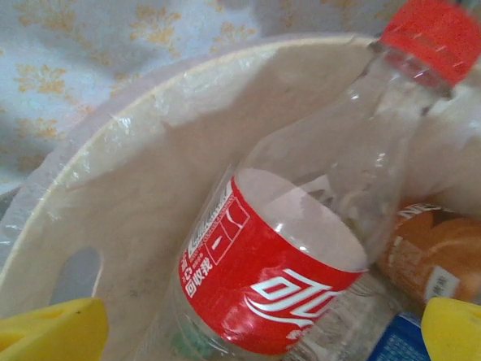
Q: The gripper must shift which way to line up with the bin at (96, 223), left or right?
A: left
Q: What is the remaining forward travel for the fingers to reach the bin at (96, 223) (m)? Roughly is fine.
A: 0.08 m
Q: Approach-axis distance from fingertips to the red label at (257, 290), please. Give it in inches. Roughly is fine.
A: 1 in
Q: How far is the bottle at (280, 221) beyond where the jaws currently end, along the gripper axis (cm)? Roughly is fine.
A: 3 cm
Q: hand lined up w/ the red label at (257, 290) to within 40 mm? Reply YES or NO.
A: YES
